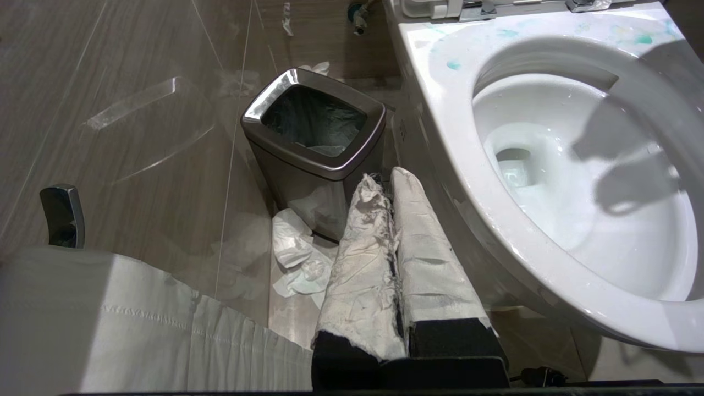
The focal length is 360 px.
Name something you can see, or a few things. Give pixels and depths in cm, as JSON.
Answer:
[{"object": "toilet bowl", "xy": [494, 220], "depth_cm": 38.9}, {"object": "white paper roll", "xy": [110, 319], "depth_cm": 15.9}]

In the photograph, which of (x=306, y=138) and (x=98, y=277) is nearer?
(x=98, y=277)

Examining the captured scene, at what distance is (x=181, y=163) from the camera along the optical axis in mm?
448

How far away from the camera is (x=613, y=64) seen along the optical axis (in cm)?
53.1

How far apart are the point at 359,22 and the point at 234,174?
0.567m

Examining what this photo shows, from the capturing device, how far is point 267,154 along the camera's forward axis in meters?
0.646

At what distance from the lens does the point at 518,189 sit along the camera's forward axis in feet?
2.046

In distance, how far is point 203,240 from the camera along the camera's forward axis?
0.494 meters

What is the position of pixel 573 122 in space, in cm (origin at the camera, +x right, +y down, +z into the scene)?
(37.2, -13.4, 60.3)

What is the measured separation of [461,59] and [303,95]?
0.311m

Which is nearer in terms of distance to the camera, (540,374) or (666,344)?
(666,344)

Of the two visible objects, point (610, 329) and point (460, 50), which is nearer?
point (610, 329)

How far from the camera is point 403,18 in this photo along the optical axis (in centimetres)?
54.7

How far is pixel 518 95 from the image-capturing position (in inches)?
23.66

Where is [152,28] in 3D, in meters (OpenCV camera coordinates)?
(-0.224, -0.194, 0.401)

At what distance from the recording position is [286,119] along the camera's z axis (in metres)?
0.722

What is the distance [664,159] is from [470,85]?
0.294 m

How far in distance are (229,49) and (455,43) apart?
402 mm
